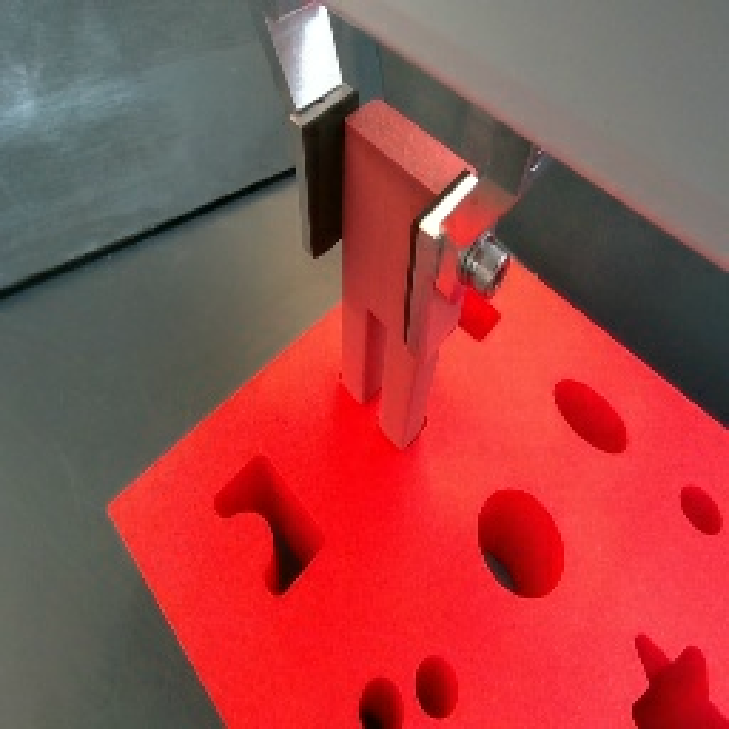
[INFO] the point at (x=701, y=229) distance to camera (inches): 2.3
[INFO] measured depth of the point at (x=260, y=676) (inches): 5.9
[INFO] the point at (x=286, y=667) to the point at (x=269, y=27) depth separation (inches): 1.4
[INFO] camera depth of the point at (x=462, y=442) (inches): 8.0
